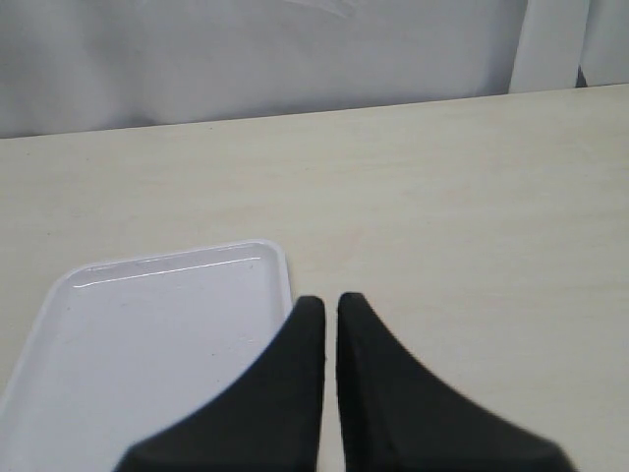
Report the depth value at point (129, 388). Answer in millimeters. 336 mm
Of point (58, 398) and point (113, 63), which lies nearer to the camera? Point (58, 398)
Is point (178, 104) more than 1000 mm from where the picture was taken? No
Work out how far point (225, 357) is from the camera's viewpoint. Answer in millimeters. 350 mm
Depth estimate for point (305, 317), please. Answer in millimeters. 101 mm
